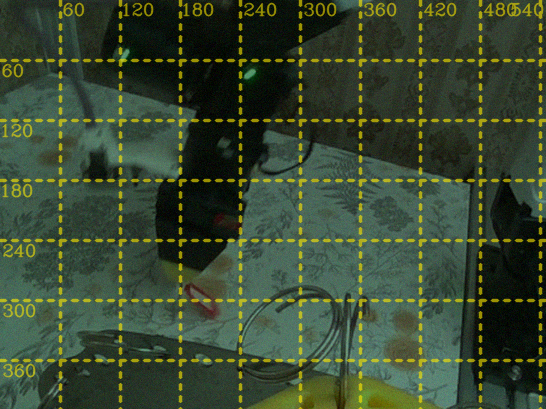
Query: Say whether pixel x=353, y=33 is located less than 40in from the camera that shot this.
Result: Yes.
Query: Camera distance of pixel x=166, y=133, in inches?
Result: 29.3in.
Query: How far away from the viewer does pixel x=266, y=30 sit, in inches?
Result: Depth: 12.4in.
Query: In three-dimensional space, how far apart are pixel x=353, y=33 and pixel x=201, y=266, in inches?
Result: It comes to 18.2in.
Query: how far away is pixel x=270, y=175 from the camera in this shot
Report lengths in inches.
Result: About 26.7in from the camera.
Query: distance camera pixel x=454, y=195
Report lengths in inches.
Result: It's 26.8in away.
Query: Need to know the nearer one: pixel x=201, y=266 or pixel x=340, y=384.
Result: Pixel x=340, y=384 is closer.
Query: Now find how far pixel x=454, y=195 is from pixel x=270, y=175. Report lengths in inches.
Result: Roughly 10.3in.
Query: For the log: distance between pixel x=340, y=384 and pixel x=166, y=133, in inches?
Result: Around 27.3in.
